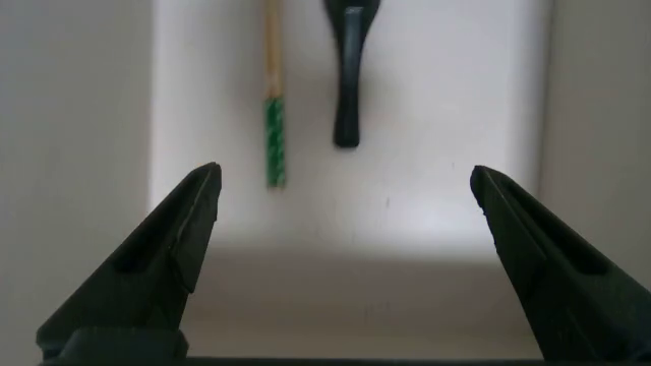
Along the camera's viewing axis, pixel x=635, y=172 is 206 millimetres out.
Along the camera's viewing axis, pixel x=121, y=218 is 245 millimetres out.
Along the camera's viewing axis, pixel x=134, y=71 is 254 millimetres out.
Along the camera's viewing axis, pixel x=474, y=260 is 284 millimetres out.
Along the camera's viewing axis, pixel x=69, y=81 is 194 millimetres out.
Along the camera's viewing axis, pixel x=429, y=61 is 275 millimetres out.
